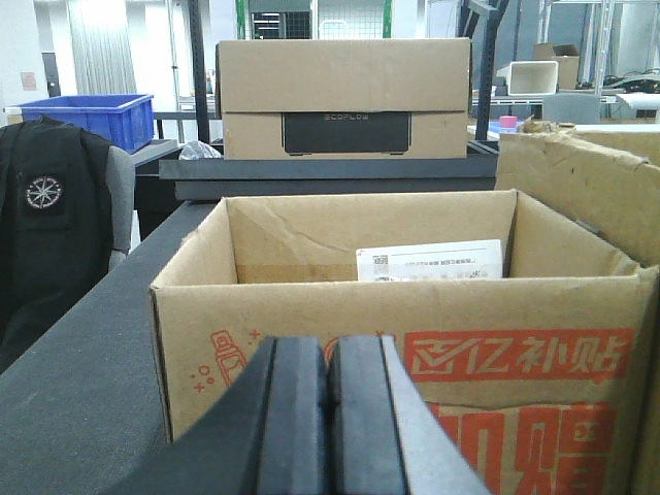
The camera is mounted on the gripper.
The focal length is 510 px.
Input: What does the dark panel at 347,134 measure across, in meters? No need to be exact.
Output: roughly 0.07 m
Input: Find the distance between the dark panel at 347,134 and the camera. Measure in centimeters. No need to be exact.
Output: That's 96 cm.
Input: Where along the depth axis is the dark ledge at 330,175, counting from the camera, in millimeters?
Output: Approximately 950 mm.
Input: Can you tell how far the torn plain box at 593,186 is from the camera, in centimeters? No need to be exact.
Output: It's roughly 29 cm from the lens.
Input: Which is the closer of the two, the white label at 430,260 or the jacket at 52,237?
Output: Pretty sure it's the white label.
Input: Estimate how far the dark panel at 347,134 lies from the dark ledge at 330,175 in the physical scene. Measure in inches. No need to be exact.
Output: 3 in
